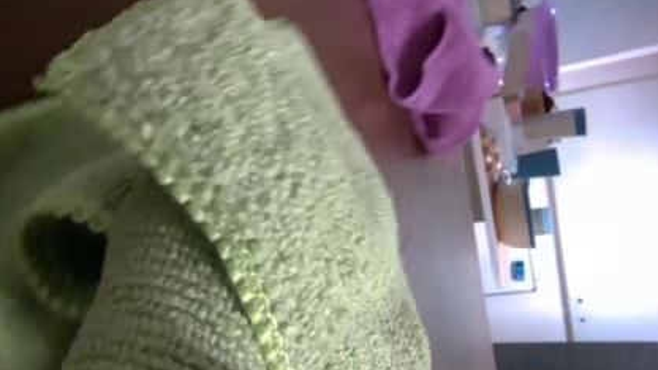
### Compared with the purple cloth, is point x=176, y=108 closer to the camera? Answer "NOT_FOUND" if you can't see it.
yes

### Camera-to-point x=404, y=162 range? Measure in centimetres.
approx. 46.2 cm

